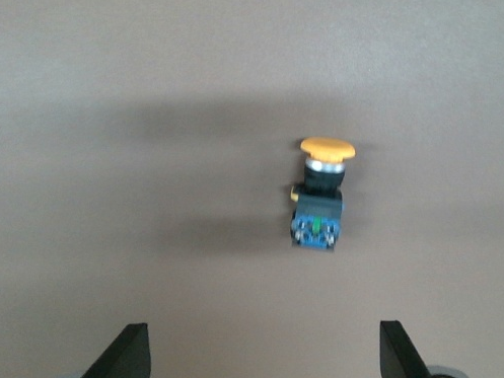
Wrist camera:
In the end effector's own frame, reaching the button at (317, 196) takes a move of 1 inch right, 1 inch up and 5 inches forward.
